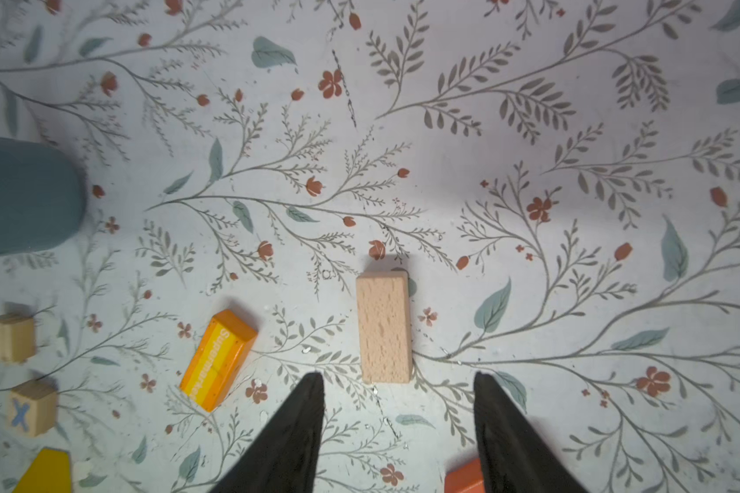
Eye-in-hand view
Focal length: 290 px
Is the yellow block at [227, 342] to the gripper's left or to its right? Left
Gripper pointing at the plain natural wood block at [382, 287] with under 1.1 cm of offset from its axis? No
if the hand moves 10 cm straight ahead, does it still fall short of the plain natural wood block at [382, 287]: No
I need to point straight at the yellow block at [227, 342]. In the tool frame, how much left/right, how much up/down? 11.0 cm left and 6.4 cm down
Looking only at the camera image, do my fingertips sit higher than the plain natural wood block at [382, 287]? No
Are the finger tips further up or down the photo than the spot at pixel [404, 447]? Up
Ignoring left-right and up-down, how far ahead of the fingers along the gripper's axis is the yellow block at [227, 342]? 7.9 cm
